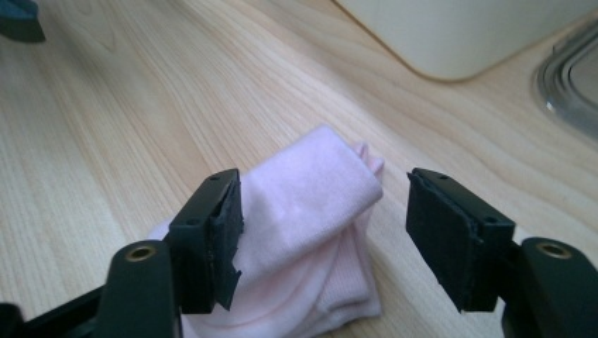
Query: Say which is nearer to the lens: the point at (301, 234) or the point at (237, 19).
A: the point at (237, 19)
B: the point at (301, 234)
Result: B
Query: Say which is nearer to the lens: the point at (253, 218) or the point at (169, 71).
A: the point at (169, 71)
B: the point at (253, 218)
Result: B
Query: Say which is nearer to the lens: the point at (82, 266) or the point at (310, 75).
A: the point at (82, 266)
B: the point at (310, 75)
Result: A
